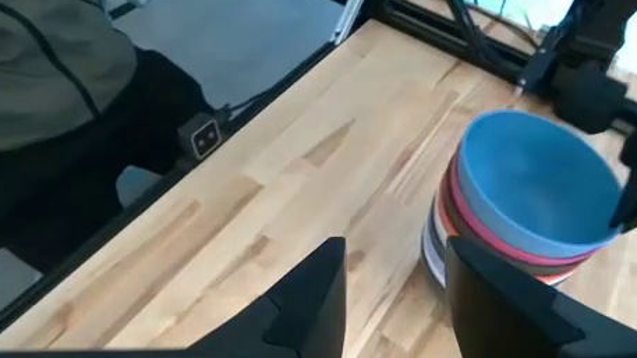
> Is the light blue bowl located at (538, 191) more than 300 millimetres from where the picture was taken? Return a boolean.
true
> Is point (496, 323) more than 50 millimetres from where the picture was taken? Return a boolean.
true
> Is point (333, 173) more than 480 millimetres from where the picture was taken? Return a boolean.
true
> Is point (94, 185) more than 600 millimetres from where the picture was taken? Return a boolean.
true
